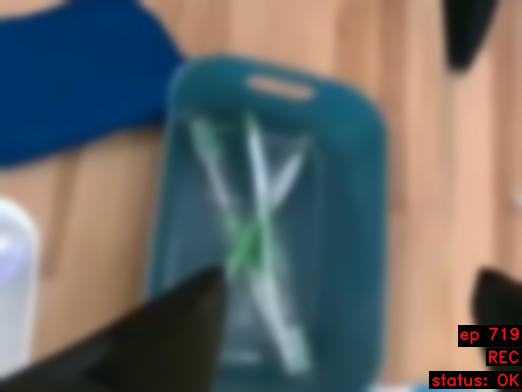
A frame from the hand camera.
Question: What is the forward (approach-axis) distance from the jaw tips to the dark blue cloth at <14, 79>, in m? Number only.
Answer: 0.215

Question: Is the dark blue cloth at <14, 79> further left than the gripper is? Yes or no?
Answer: Yes.

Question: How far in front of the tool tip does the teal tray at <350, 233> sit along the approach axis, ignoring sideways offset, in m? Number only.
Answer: 0.216

